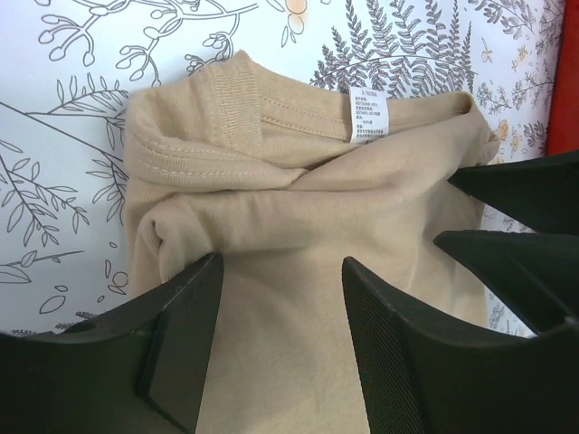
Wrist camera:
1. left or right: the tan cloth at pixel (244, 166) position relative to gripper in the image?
left
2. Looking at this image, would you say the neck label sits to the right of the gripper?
yes
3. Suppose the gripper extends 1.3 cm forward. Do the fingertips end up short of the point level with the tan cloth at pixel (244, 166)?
yes
